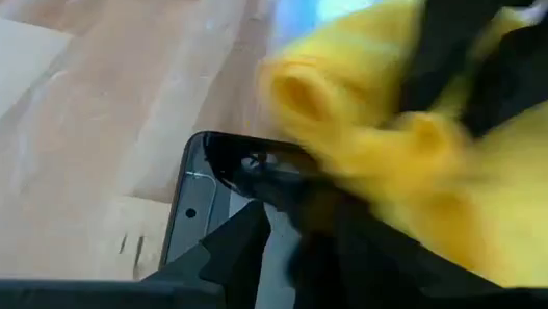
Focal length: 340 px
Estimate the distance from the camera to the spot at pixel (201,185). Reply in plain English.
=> The image puts the spot at pixel (201,185) at a depth of 11.2 cm.
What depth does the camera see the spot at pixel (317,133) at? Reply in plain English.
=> The scene depth at the spot at pixel (317,133) is 13.2 cm.
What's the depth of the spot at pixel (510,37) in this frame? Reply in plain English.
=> The spot at pixel (510,37) is at a depth of 11.6 cm.
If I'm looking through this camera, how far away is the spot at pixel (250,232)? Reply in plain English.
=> The distance between the lens and the spot at pixel (250,232) is 7.9 cm.
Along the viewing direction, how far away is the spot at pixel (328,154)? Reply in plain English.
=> The camera is separated from the spot at pixel (328,154) by 12.8 cm.
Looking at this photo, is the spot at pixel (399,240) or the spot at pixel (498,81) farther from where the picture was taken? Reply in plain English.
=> In terms of distance to the camera, between the spot at pixel (399,240) and the spot at pixel (498,81) the larger belongs to the spot at pixel (498,81).
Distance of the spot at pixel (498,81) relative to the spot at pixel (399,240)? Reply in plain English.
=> The segment joining the spot at pixel (399,240) and the spot at pixel (498,81) has a length of 7.6 cm.
